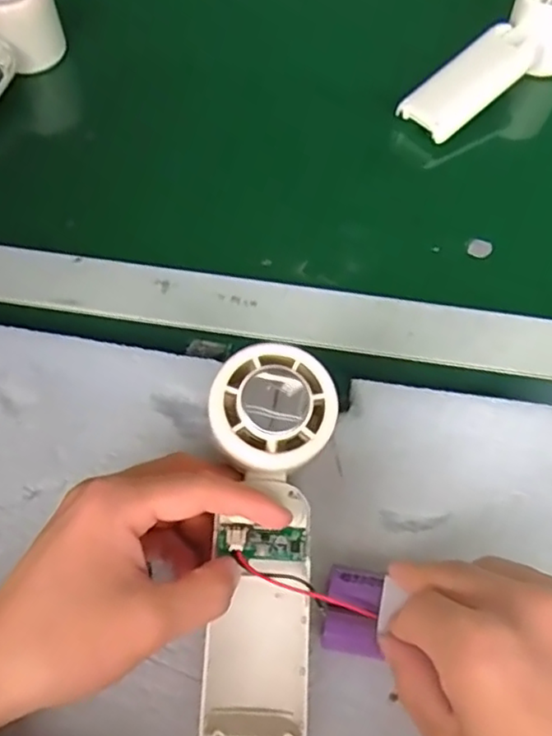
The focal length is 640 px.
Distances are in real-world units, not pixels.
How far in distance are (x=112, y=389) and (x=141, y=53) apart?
0.382 m

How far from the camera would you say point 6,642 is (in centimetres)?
21.9

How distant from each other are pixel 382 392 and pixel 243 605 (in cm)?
13.4

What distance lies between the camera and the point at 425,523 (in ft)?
1.031

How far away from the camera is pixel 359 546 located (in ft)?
1.003

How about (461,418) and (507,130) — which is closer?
(461,418)

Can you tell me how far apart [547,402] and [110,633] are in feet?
0.814

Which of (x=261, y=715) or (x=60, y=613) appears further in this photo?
(x=261, y=715)

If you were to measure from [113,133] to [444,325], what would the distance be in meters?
0.386

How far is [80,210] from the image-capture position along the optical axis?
1.983ft

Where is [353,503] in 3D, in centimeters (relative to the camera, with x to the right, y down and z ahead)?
(3.8, 6.7, 31.8)

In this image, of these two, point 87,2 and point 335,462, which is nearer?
point 335,462

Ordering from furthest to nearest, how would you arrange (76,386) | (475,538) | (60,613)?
(76,386)
(475,538)
(60,613)

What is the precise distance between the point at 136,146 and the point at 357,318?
35.4 cm

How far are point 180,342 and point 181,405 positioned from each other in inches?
1.67

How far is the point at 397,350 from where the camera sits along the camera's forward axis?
0.373m

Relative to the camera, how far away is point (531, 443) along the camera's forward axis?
329 mm

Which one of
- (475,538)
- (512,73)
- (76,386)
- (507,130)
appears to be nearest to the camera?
(475,538)

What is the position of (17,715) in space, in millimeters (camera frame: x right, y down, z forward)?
(-93, 125, 226)

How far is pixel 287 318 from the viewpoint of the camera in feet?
1.247

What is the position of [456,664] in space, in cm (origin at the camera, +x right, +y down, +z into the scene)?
(5.5, 9.1, 19.7)

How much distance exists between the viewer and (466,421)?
33.5cm

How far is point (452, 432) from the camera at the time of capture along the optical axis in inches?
13.14
